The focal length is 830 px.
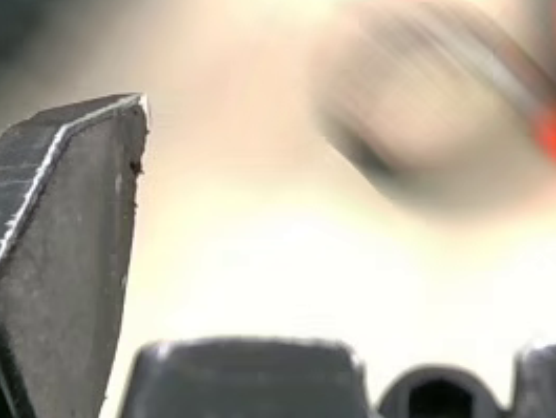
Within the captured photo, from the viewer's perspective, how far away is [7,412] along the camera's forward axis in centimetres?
6.7

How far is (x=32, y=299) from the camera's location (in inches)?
2.70

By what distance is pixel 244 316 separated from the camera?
0.204 m

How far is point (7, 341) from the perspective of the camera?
0.211 feet

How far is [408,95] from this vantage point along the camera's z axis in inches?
8.67

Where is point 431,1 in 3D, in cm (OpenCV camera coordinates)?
(4.4, -6.0, 23.2)

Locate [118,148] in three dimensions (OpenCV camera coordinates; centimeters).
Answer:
(-1.8, -0.7, 9.6)

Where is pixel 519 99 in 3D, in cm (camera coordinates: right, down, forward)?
(6.3, -2.9, 21.2)

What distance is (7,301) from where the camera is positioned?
64 mm

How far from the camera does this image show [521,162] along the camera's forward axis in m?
0.212

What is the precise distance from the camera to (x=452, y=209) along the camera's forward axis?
21.0 cm

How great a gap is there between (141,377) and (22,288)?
1.8 centimetres

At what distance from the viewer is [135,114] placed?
0.103m
